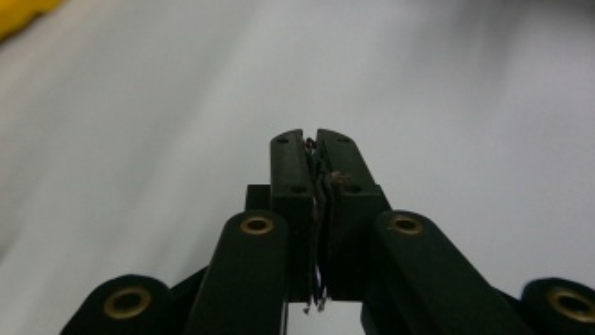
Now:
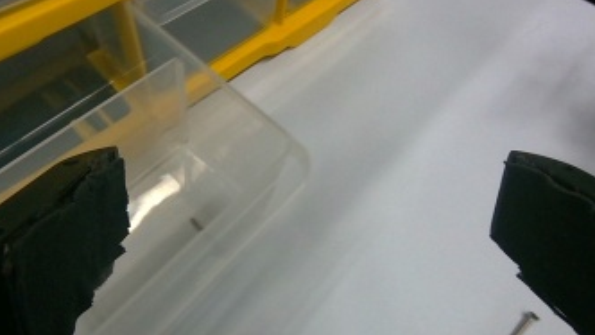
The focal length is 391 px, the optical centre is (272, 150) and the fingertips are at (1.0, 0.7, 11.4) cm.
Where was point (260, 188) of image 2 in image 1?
out of view
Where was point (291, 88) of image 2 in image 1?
[54, 60]
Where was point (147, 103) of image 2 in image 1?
out of view
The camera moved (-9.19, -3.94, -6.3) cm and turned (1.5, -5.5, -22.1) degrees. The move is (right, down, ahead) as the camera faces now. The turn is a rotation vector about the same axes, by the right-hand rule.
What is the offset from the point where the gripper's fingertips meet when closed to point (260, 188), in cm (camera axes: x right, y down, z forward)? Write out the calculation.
Same point in image 1: out of view, so can't triangulate
Depth ~ 14.4 cm
Right of the camera = (x - centre x) * depth / focal length = (260 - 272) * 14.4 / 391 = -0.4 cm
Down from the camera = (y - centre y) * depth / focal length = (188 - 150) * 14.4 / 391 = 1.4 cm
Offset = (right, down, depth) - fingertips = (-0.4, 1.4, 14.4) - (1.0, 0.7, 11.4) = (-1.4, 0.7, 3.0) cm
Between the fingers? no
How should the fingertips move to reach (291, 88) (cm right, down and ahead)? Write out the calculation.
Same point in image 1: (54, 60)
Lens distortion: small
Without the rotation = (54, 60) rotated by (-1.5, 5.5, 22.1) degrees = (146, 9)
Parallax in x = 146 - 291 = -145 px
Pixels from centre = 146 - 272 = -126 px
Depth = (focal length * move right - pixels from centre * move ahead) / parallax = (391 * (-9.19) - (-126) * (-6.3)) / (-145) = (-3593.29 - 793.8) / (-145) = -4387.09 / (-145) = 30.3 cm
Right of the camera = (x - centre x) * depth / focal length = (291 - 272) * 30.3 / 391 = 1.5 cm
Down from the camera = (y - centre y) * depth / focal length = (88 - 150) * 30.3 / 391 = -4.8 cm
Offset = (right, down, depth) - fingertips = (1.5, -4.8, 30.3) - (1.0, 0.7, 11.4) = (0.5, -5.5, 18.9) cm
Between the fingers? no
